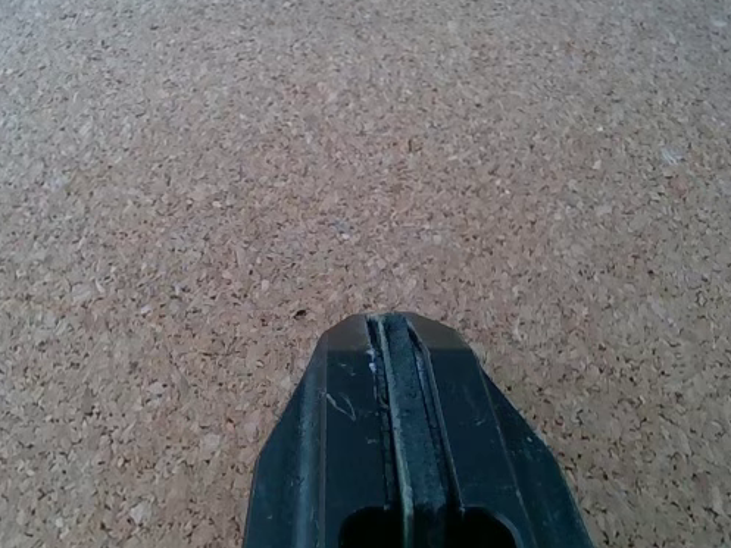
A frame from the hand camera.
| estimated depth of the spot at 562,262 | 4.8 inches |
| the spot at 384,81 range from camera | 6.1 inches |
| the spot at 287,343 observed depth | 4.4 inches |
| which nearer the spot at 261,53 or the spot at 265,351 | The spot at 265,351 |
